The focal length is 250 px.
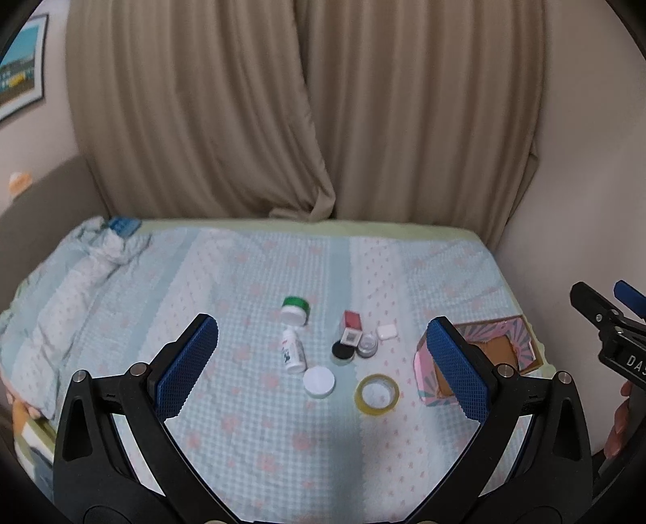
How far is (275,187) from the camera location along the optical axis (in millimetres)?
999

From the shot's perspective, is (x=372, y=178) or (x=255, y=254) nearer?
(x=255, y=254)

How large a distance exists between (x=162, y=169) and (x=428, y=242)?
1267 millimetres

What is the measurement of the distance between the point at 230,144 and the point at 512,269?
135.1 cm

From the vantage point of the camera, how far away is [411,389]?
0.498 m

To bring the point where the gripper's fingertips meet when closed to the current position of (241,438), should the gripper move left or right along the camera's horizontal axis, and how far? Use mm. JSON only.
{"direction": "left", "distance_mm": 175}

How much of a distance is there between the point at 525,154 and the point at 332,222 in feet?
2.863

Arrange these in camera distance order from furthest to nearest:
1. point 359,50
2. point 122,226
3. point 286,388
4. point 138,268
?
1. point 122,226
2. point 138,268
3. point 359,50
4. point 286,388

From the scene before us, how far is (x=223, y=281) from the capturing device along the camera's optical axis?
0.752 m

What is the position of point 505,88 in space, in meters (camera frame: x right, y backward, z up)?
(0.687, -0.595, 0.604)

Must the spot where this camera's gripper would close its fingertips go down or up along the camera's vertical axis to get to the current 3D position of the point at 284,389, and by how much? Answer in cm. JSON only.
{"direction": "down", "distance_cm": 29.3}

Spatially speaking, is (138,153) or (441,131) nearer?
(441,131)

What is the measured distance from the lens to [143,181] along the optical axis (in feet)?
3.349

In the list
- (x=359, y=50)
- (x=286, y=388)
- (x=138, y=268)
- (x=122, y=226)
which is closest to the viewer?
(x=286, y=388)

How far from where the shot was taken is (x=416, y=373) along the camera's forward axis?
526mm

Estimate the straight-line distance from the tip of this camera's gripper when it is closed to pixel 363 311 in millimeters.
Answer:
585

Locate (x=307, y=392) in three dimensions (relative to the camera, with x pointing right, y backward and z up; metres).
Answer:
(-0.037, -0.496, -0.330)

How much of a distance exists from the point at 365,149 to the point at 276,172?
1.187 ft

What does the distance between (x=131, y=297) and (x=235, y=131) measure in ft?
2.400

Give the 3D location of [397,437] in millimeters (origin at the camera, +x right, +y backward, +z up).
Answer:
(161, -406, -414)

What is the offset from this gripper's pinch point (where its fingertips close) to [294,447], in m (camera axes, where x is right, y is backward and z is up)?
(-0.060, -0.262, -0.384)

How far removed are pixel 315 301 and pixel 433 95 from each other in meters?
0.848

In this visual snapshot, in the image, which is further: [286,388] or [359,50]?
[359,50]

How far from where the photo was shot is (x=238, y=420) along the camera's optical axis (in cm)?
42.9

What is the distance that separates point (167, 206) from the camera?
1.125 meters

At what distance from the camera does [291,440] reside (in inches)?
15.93

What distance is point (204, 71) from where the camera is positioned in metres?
0.721
